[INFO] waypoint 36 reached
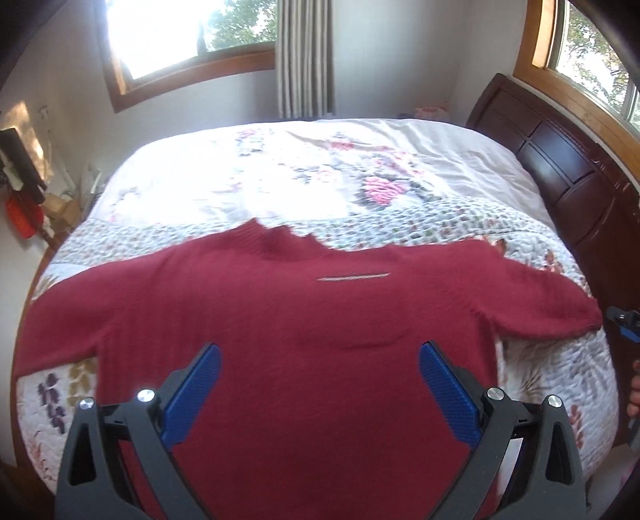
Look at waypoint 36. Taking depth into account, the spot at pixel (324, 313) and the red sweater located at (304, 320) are 2.1 cm apart.
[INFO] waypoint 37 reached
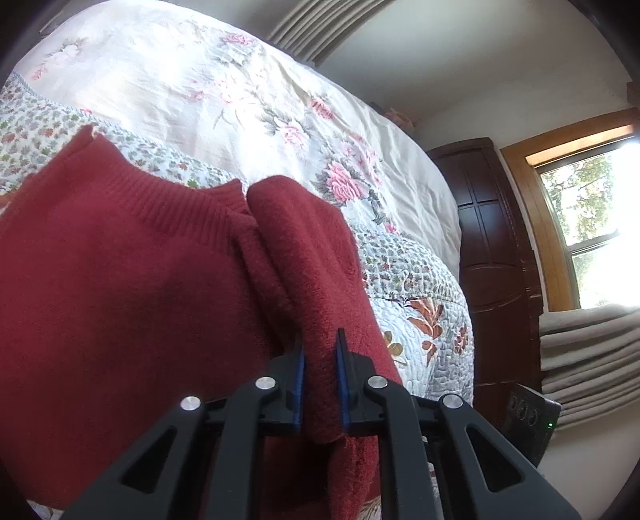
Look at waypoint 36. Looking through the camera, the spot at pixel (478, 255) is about 30.7 cm away.
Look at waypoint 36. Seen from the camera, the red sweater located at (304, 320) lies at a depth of 23.2 cm.
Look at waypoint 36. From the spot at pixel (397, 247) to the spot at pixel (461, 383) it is 31.2 cm.
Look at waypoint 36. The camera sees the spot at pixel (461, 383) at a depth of 7.3 cm.
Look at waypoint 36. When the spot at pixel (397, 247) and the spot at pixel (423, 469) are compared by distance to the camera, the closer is the spot at pixel (423, 469).
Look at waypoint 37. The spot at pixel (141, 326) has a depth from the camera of 10.7 cm.
